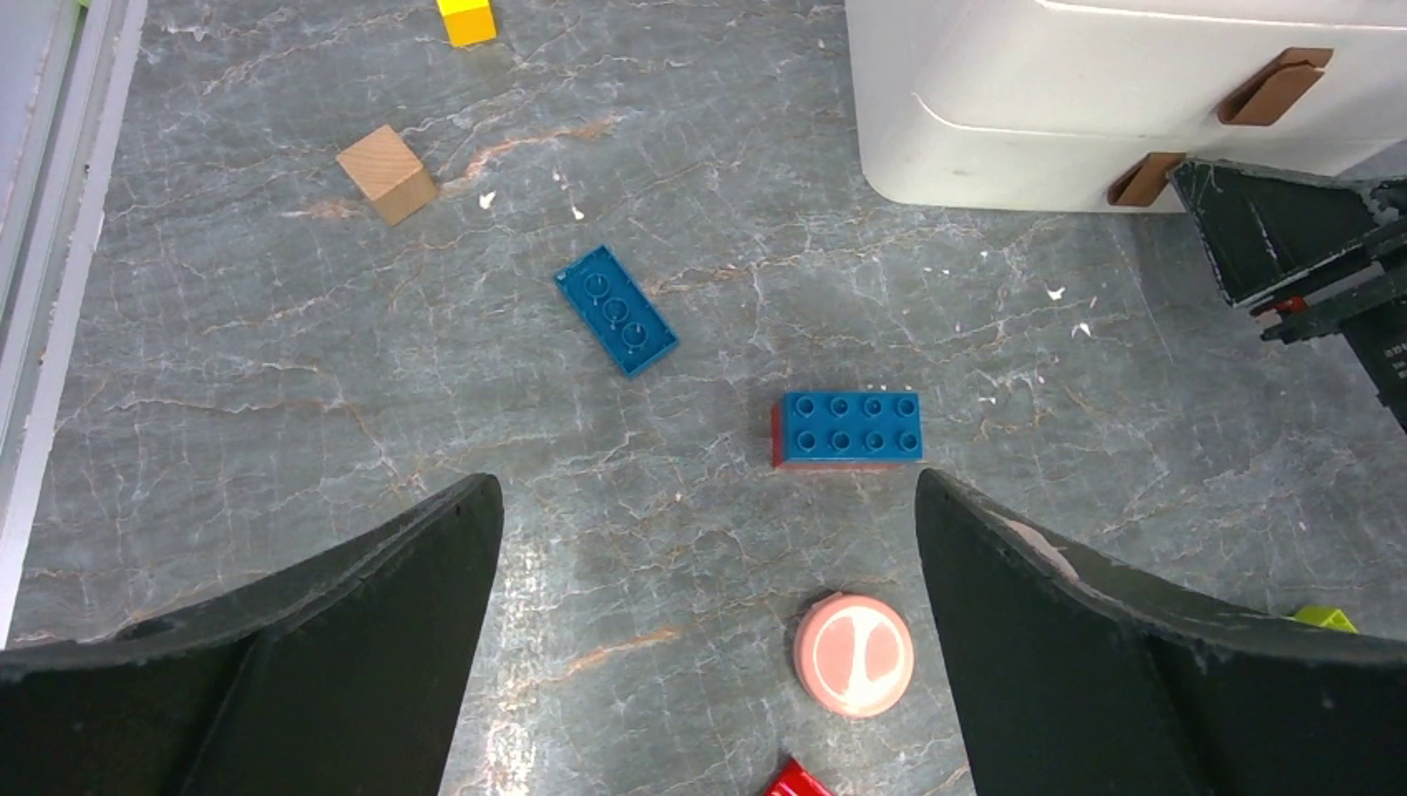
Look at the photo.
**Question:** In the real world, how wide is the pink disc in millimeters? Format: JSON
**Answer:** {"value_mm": 56}

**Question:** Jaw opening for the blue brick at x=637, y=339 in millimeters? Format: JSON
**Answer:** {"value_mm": 30}

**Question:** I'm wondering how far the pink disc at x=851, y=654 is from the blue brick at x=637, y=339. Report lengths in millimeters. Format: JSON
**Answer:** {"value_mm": 181}

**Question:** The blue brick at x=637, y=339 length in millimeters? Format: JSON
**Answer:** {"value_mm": 63}

